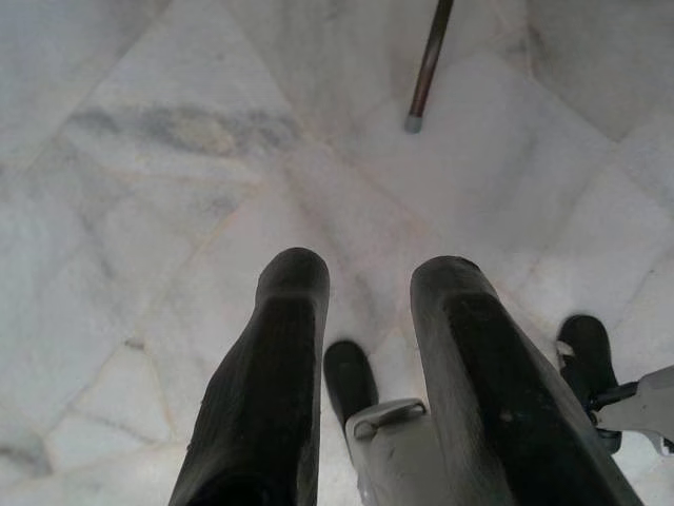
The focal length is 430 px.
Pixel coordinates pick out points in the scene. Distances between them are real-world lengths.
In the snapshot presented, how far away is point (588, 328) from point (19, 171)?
2.887ft

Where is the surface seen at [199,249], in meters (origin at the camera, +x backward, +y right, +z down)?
(-0.640, -0.210, -0.003)

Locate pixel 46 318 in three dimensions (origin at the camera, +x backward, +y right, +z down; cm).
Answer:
(-64.3, -44.2, 10.1)

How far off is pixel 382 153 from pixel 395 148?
2.0 centimetres

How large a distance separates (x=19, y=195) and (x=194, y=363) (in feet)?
1.24

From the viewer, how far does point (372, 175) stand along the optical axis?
640mm

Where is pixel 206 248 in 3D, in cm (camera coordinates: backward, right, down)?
(-64.0, -19.9, -0.5)

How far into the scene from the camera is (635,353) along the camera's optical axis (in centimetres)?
61.2

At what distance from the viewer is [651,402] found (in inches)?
16.79

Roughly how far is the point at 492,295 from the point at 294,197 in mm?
577

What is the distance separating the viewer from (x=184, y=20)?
0.67 metres

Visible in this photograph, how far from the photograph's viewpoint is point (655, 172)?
63.1 cm

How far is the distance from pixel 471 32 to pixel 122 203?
0.59 metres

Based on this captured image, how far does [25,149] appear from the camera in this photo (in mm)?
665

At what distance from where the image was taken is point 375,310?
625mm

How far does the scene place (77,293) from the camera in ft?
2.11

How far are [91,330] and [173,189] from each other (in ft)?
0.80

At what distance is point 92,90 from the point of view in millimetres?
669
